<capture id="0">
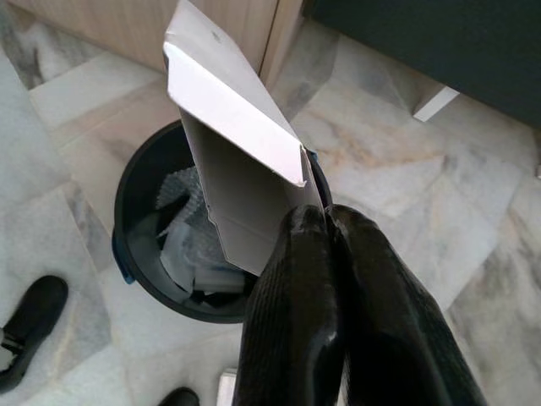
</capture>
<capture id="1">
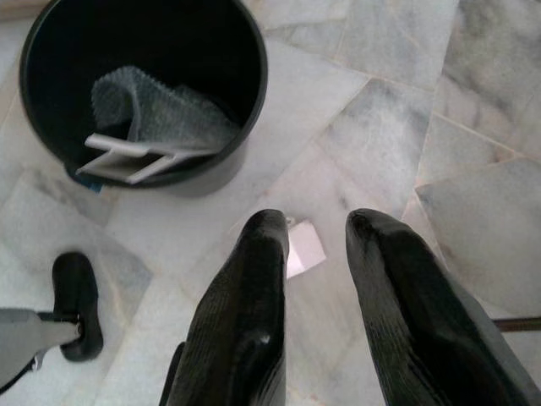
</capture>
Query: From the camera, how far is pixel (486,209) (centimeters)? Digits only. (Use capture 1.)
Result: 70.1
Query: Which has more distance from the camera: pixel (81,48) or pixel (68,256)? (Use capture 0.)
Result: pixel (81,48)
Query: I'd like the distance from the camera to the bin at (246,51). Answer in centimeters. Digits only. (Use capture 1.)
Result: 43.9
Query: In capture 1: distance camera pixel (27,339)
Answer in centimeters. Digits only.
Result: 43.4
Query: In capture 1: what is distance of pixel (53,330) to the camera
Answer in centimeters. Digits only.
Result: 49.4
